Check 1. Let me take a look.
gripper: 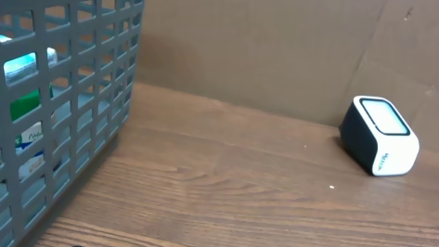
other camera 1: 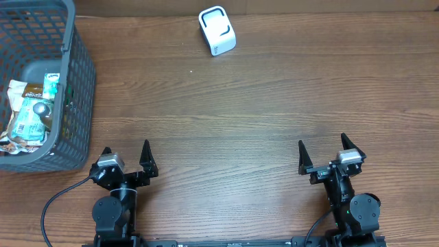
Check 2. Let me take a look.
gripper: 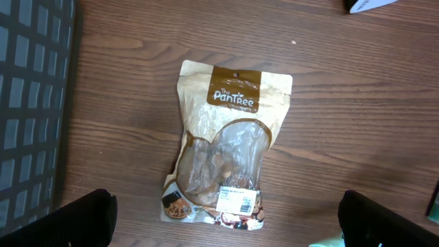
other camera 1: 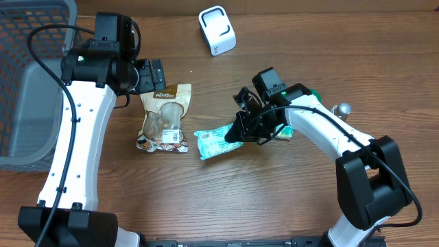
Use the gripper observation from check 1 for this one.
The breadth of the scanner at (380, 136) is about 14.2 cm.
